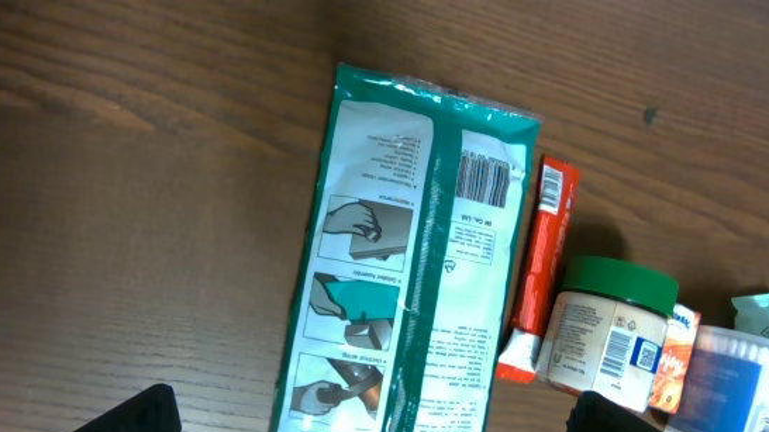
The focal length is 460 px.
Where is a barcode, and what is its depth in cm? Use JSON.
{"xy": [483, 175], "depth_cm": 29.3}
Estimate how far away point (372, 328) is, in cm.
27.0
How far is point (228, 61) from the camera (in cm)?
27.5
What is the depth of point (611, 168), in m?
0.339
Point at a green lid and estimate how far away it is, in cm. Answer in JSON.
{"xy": [621, 280], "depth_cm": 27.0}
